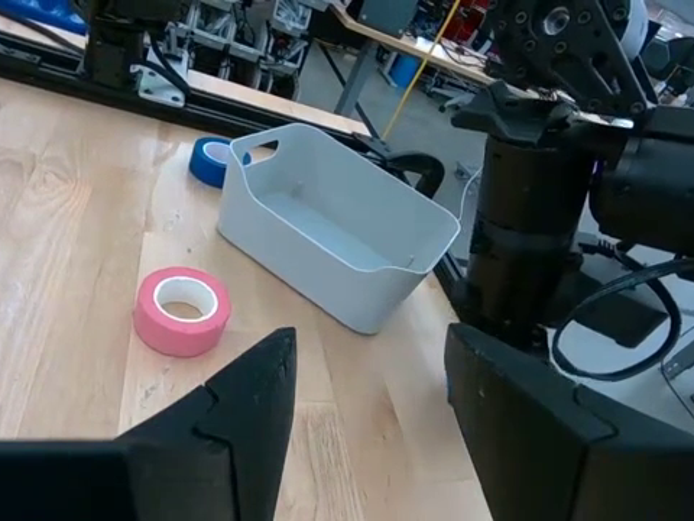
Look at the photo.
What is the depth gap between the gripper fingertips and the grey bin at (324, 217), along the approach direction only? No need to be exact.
40 centimeters.
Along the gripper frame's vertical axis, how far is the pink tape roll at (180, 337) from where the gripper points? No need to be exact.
Down 9 centimeters.
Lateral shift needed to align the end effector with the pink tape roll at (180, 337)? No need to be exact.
Left 10 centimeters.
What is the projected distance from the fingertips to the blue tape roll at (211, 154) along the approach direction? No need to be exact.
39 centimeters.
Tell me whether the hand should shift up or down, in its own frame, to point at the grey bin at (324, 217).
Down.
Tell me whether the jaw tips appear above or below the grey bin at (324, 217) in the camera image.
Below.
